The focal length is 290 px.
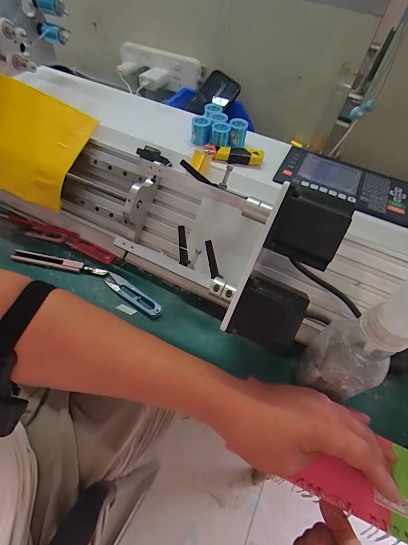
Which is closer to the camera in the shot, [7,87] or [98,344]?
[98,344]

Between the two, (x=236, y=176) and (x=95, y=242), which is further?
(x=95, y=242)

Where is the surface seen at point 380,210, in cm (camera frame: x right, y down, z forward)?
(21.2, -7.5, 34.8)

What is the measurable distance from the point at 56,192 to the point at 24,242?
0.11 meters

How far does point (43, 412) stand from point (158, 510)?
632mm

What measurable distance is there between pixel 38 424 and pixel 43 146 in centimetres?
39.7

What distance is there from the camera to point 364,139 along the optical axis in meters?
0.59

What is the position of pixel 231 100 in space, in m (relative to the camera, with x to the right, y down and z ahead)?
(0.058, -0.368, 0.617)

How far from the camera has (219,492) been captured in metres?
0.85

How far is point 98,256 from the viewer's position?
435mm

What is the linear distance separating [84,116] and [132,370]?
352 millimetres

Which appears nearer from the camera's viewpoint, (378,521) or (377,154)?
(378,521)

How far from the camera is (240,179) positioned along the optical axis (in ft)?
1.25

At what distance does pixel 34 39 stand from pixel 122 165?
27.9 cm

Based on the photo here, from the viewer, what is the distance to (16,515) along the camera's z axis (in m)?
0.33

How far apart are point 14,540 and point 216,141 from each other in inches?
20.79

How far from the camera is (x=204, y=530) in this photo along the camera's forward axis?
820 mm

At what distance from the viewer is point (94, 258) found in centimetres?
43.5

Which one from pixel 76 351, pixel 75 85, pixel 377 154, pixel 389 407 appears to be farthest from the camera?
pixel 377 154

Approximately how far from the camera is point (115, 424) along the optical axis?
43.9 cm

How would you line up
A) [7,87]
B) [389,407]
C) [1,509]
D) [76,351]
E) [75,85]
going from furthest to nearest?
[75,85] → [7,87] → [389,407] → [1,509] → [76,351]

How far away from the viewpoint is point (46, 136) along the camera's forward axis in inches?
15.64

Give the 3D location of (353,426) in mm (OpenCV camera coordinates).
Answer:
(134, 138, 262)
